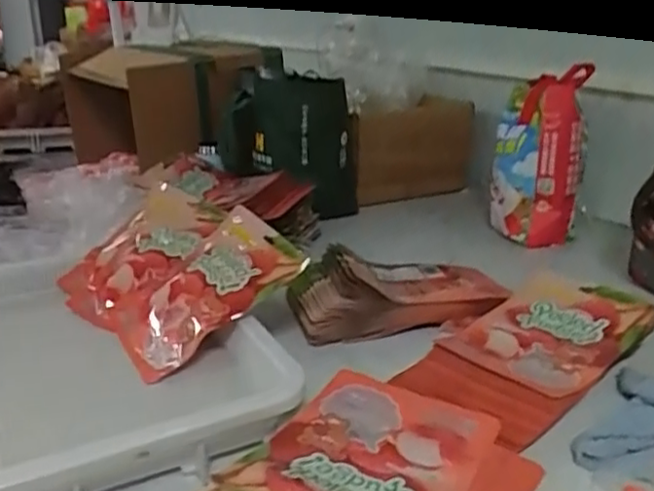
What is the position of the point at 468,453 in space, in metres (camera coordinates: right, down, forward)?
(0.117, 0.172, 0.560)

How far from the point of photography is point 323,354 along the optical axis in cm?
82.8

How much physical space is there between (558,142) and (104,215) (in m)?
0.74

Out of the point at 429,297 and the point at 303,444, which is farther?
the point at 429,297

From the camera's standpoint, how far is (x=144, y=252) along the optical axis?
2.922 feet

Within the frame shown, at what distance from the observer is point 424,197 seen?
1419 mm

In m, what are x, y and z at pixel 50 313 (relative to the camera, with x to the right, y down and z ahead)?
(-0.367, 0.090, 0.895)

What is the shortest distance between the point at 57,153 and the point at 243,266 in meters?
1.24

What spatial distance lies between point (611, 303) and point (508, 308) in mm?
119

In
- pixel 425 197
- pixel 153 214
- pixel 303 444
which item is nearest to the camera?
pixel 303 444

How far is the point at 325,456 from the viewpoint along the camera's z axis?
552 millimetres

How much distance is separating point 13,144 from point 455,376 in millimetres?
1425

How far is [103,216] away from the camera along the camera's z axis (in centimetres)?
104.0

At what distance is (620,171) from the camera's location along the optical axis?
126.5 cm

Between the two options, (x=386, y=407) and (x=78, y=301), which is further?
(x=78, y=301)

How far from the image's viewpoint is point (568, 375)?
707mm

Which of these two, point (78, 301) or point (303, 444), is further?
point (78, 301)

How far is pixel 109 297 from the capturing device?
867 millimetres

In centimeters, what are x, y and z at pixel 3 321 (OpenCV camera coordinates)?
(-43.2, 10.1, 90.1)

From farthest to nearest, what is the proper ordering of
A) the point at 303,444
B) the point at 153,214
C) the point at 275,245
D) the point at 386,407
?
1. the point at 153,214
2. the point at 275,245
3. the point at 386,407
4. the point at 303,444

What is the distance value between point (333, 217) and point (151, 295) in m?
0.54

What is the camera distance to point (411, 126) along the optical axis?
1390 millimetres

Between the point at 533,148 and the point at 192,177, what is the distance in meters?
0.59
